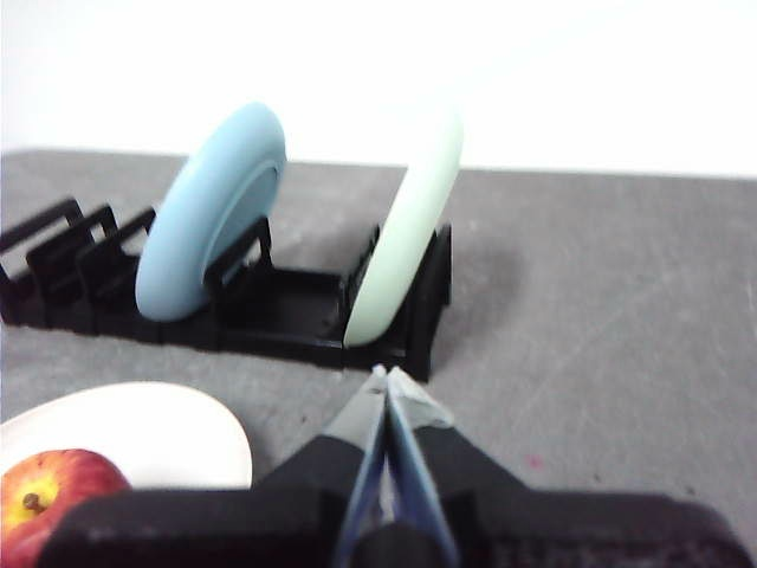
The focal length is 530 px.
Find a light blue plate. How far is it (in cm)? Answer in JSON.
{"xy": [225, 188], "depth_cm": 37.2}
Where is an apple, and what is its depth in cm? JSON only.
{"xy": [53, 479], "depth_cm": 26.0}
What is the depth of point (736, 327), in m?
0.447
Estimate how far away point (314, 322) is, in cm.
47.5
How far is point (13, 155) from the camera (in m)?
0.932
